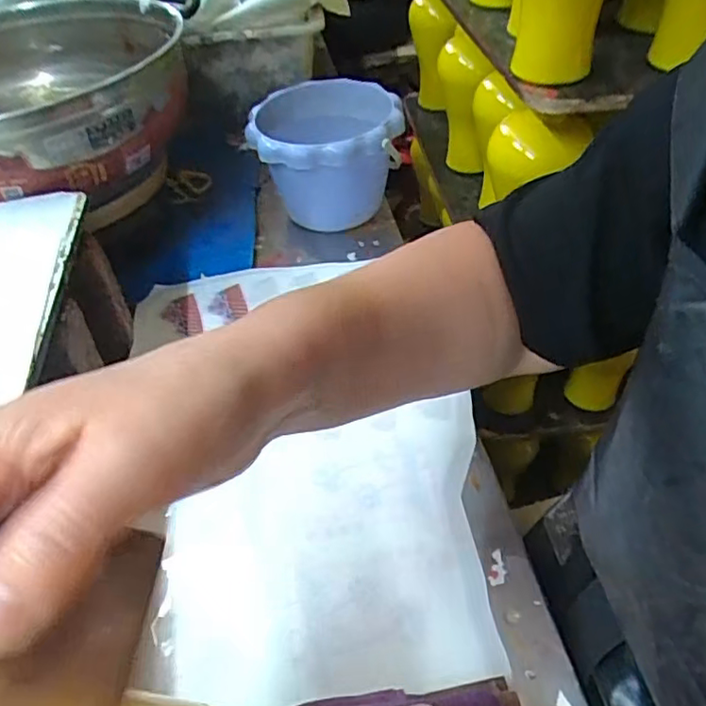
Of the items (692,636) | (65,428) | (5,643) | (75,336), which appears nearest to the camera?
(5,643)

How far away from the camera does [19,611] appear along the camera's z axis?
0.492ft

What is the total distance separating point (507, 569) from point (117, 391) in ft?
0.936

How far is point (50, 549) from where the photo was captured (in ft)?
0.503

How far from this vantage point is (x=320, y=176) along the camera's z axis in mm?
586

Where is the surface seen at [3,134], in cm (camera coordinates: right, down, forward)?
(-25.9, -16.2, 44.9)

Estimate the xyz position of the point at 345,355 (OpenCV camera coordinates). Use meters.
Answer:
(-0.003, 0.001, 0.250)

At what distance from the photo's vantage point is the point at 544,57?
0.547 meters

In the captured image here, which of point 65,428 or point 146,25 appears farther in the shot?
point 146,25

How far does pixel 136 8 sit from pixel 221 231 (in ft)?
0.812

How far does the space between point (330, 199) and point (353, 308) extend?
39.0cm

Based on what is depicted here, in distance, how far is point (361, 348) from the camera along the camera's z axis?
257 mm

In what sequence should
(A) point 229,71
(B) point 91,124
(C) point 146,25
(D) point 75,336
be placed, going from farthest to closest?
(A) point 229,71
(C) point 146,25
(B) point 91,124
(D) point 75,336

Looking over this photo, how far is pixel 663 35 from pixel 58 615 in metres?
0.602

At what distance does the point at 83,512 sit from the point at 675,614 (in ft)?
0.708

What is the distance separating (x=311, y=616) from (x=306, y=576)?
2.5 centimetres

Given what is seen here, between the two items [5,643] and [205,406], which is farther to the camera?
[205,406]

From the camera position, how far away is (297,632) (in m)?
0.362

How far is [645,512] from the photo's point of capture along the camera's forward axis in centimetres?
24.5

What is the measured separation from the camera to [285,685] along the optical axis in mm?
345

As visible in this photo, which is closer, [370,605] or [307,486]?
[370,605]

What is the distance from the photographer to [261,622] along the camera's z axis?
1.203ft

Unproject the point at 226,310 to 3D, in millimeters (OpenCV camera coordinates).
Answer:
(-121, -40, 575)
